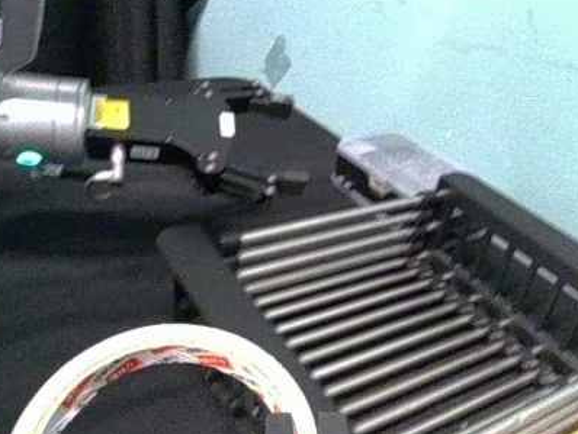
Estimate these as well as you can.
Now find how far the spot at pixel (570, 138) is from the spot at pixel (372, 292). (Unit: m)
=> 0.221 m.
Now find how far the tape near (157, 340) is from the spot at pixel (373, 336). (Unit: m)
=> 0.252 m.
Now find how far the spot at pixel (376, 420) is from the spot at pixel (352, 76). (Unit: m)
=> 0.506 m.
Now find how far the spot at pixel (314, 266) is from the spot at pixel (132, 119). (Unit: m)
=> 0.173 m.
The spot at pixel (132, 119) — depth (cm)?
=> 38.7 cm.
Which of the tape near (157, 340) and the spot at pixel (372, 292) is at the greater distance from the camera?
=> The spot at pixel (372, 292).
